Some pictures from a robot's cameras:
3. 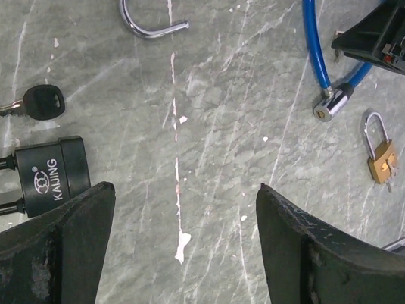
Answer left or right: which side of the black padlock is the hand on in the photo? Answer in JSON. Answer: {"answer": "right"}
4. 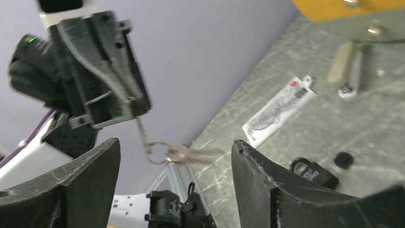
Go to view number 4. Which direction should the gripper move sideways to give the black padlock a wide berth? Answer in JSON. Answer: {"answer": "left"}
